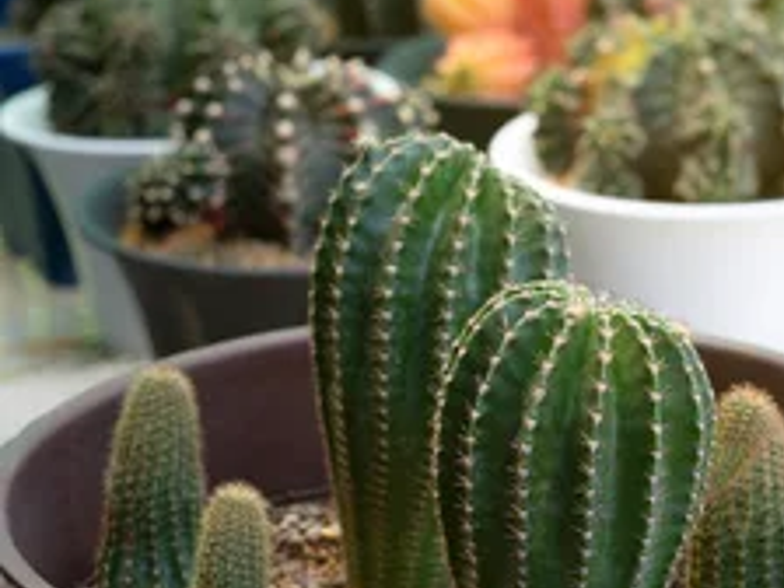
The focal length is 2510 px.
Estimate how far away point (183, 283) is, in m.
1.38
